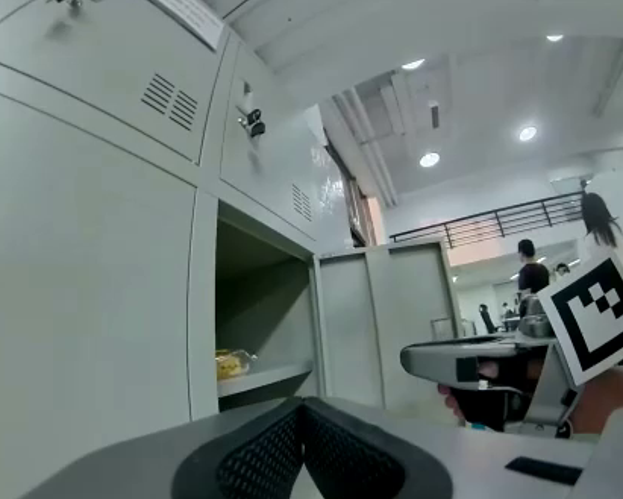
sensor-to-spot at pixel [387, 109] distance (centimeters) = 402.4
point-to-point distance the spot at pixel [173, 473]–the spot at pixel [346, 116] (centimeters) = 483.1
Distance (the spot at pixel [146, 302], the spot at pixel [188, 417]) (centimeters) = 10.2
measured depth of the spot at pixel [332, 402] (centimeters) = 9.0
